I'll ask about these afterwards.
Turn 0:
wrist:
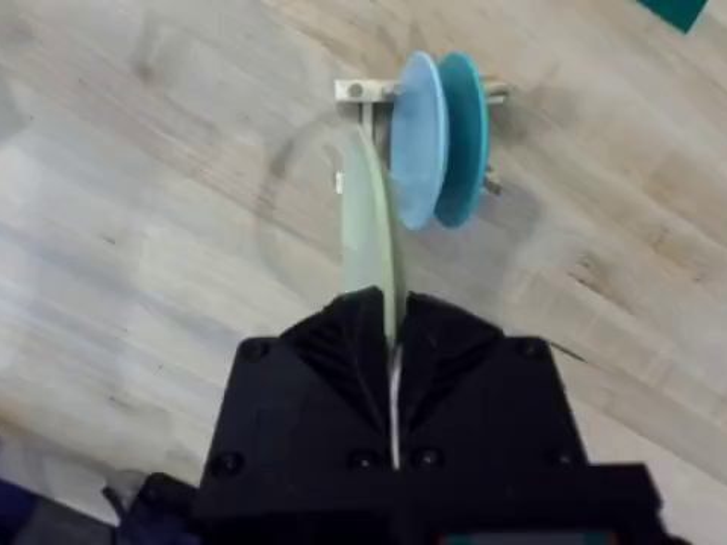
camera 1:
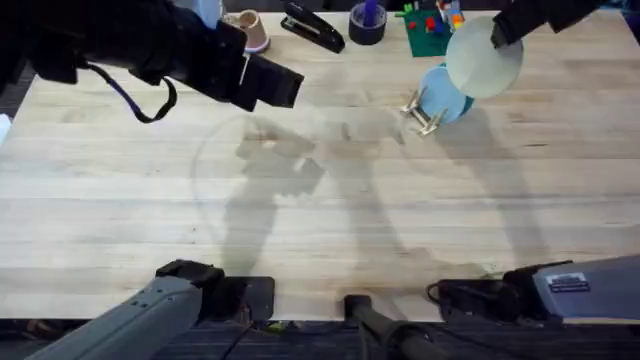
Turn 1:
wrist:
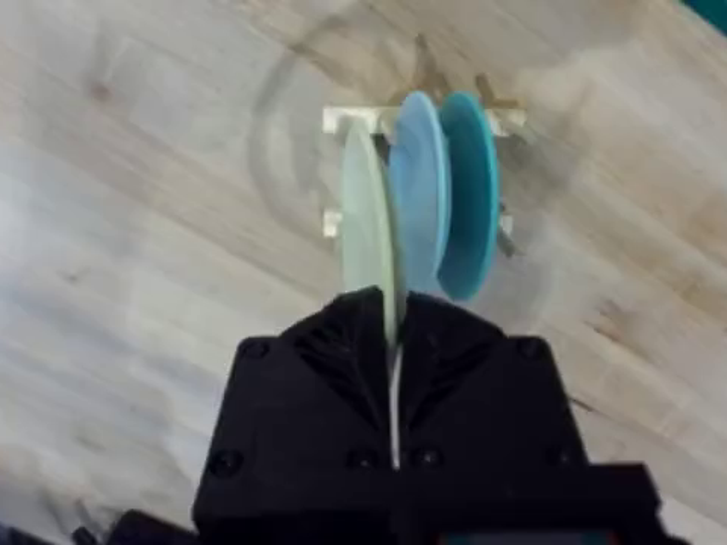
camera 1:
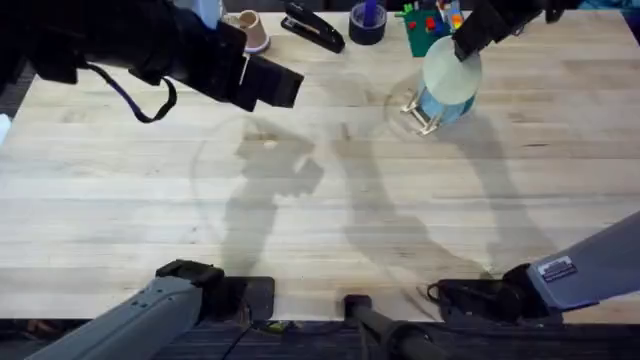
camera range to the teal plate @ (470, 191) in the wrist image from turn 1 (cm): 27.2
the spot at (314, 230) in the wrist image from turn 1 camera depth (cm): 38.1
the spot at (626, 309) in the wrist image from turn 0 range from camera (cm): 47.4
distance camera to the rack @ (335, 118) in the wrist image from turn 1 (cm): 33.6
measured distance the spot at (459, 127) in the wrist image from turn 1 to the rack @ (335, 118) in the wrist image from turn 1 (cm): 8.8
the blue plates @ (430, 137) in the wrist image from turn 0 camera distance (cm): 32.7
